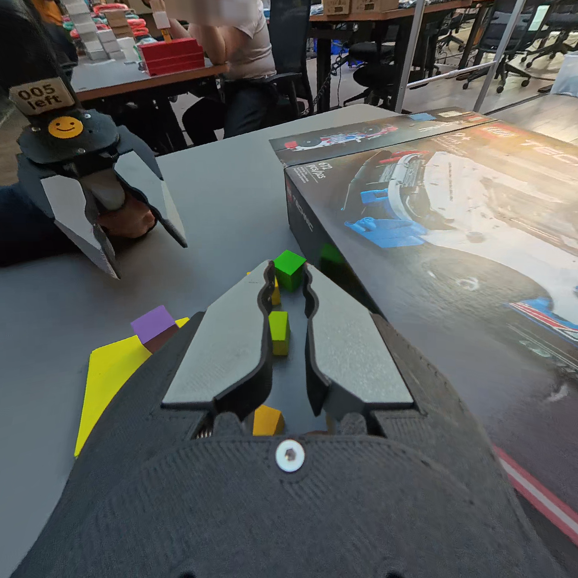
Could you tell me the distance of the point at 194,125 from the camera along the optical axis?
1.67 m

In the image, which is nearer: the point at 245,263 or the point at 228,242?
the point at 245,263

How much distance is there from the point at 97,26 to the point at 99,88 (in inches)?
79.71

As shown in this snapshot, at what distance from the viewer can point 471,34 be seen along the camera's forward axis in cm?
316.4

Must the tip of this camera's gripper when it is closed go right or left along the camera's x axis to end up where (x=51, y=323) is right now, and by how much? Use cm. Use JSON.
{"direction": "left", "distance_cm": 22.4}

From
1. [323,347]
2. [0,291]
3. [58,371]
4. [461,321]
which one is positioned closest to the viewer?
[323,347]

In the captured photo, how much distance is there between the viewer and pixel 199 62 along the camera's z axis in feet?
4.13

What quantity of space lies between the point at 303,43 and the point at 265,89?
322 mm

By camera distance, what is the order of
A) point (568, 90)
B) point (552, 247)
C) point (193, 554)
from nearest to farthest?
1. point (193, 554)
2. point (552, 247)
3. point (568, 90)

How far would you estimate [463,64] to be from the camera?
10.887 feet

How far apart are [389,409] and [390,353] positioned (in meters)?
0.02

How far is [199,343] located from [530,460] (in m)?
0.12

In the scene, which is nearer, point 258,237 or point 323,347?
point 323,347

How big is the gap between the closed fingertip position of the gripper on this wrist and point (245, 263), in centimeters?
12.1

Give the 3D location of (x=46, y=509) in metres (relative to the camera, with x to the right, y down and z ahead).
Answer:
(-0.140, 0.127, 0.140)

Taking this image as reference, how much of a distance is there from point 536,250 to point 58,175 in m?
0.36

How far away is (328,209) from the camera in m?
0.19

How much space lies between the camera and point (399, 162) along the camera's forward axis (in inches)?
9.36

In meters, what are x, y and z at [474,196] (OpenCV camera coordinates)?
(0.147, -0.074, 0.192)

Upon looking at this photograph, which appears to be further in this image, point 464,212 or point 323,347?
point 464,212

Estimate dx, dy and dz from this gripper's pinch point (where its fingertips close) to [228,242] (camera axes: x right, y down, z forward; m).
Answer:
(-0.072, -0.042, 0.138)

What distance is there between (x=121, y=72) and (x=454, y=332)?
203.9 centimetres

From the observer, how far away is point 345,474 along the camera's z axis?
0.05 meters

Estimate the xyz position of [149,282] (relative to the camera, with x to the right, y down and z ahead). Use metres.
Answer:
(-0.146, -0.006, 0.255)

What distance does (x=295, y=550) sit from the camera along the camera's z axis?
38 mm

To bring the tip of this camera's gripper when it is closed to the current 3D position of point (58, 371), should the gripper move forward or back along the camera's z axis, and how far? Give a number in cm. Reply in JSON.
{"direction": "forward", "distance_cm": 4.4}

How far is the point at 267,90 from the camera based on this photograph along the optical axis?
4.798 ft
